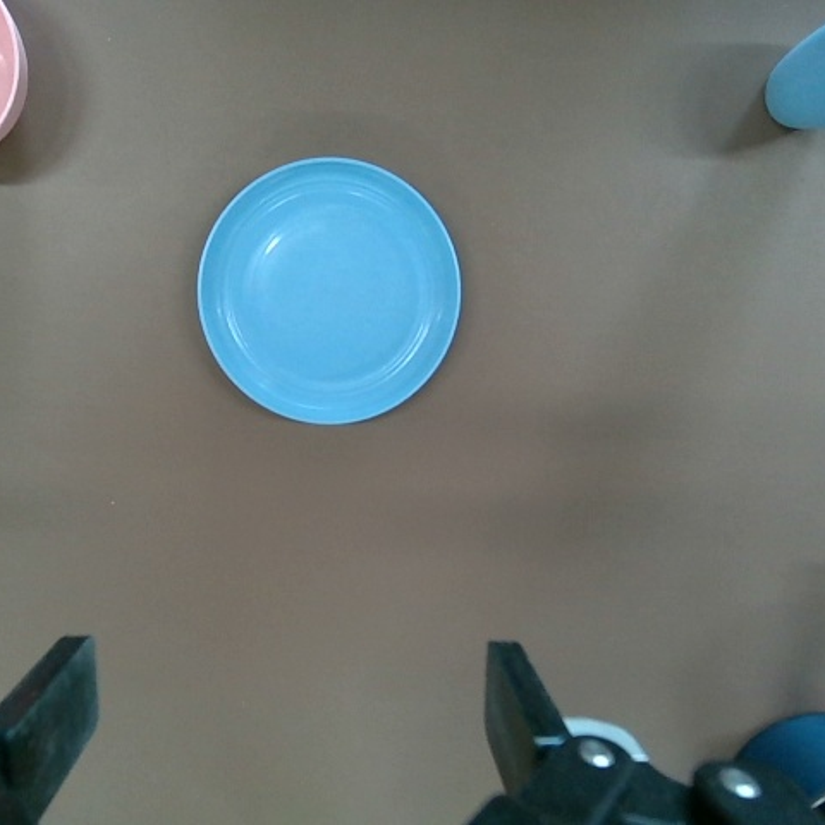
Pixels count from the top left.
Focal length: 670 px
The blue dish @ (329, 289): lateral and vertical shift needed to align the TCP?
right 0.5 centimeters, then up 11.6 centimeters

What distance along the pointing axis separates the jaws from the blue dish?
37.4 centimeters

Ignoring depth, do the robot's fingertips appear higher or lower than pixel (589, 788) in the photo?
higher

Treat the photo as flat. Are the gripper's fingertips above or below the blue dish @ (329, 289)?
below

